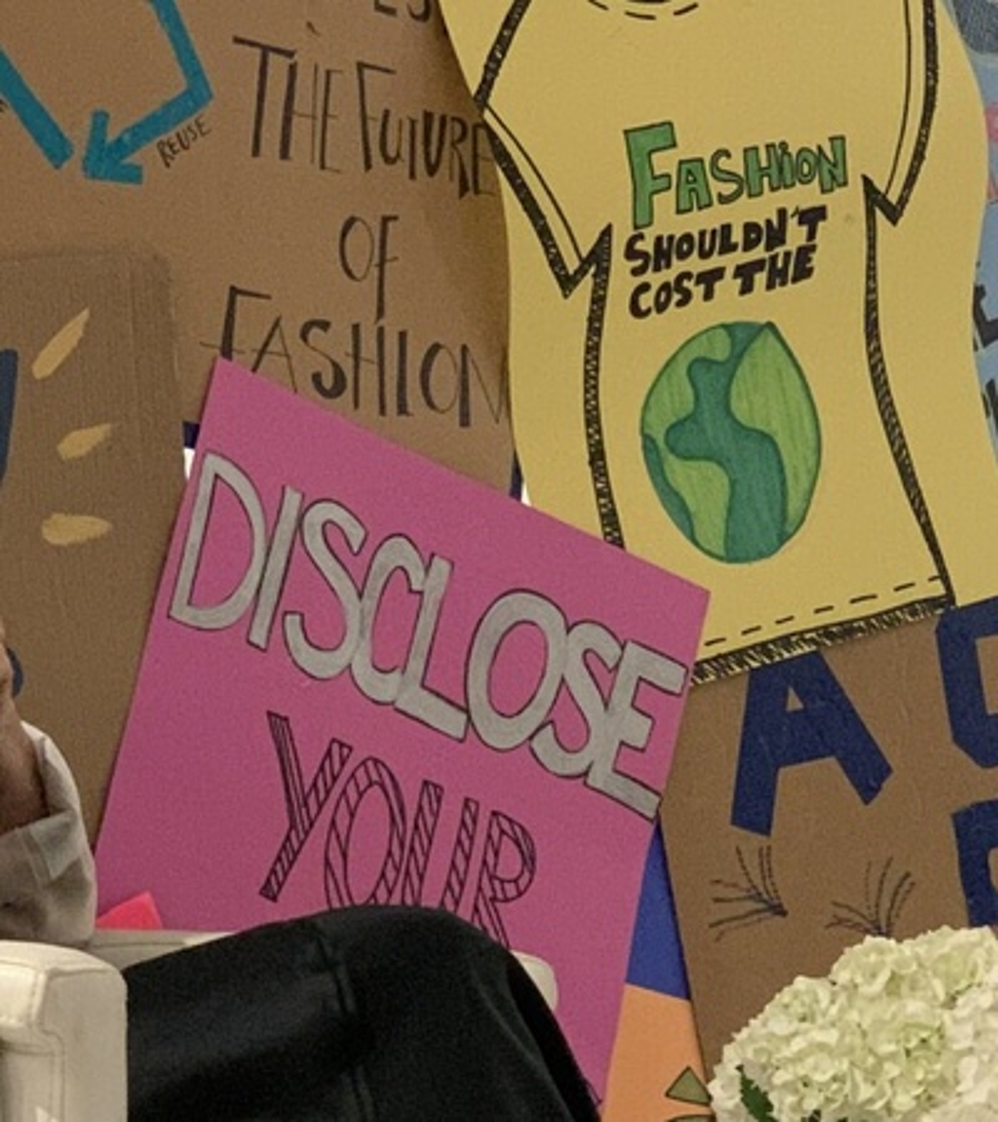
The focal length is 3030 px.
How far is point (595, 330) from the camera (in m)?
3.14
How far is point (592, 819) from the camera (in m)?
3.10
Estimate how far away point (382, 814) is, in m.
2.98
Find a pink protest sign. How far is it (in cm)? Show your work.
Location: (397, 704)
Opposite edges: (173, 549), (642, 868)
Span in pixels = √((642 − 173)² + (868 − 549)²) = 567 px
Physical span ≈ 56.0 cm
Depth = focal length × physical span ÷ span in pixels = 3030 × 56.0 ÷ 567 = 299.3 cm
